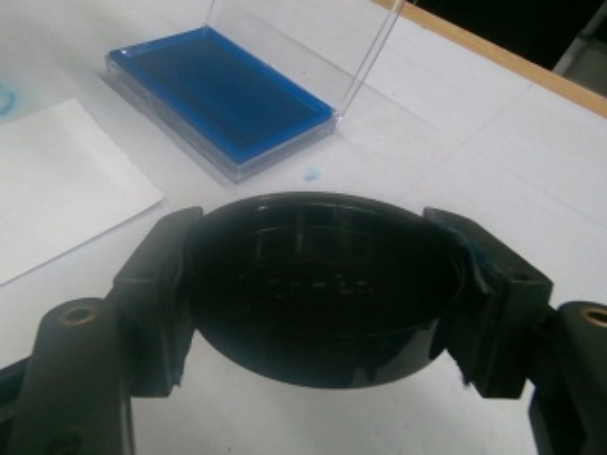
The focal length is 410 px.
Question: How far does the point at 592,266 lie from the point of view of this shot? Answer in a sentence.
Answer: From the viewpoint of this photo, the point at 592,266 is 24.3 cm away.

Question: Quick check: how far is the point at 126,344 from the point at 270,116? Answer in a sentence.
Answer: In the real scene, the point at 126,344 and the point at 270,116 are separated by 20.5 cm, point to point.

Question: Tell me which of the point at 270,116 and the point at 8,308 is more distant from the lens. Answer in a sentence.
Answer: Measured from the camera, the farther of the point at 270,116 and the point at 8,308 is the point at 270,116.

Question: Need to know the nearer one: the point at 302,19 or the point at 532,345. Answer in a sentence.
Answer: In the depth comparison of the point at 302,19 and the point at 532,345, the closer one is the point at 532,345.

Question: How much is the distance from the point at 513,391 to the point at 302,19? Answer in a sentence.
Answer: As the crow flies, the point at 513,391 to the point at 302,19 is 27.5 cm.

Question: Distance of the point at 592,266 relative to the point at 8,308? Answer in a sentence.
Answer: The 3D distance between the point at 8,308 and the point at 592,266 comes to 29.6 cm.

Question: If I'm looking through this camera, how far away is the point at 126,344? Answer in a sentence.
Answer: From where the picture was taken, the point at 126,344 is about 6.9 cm away.

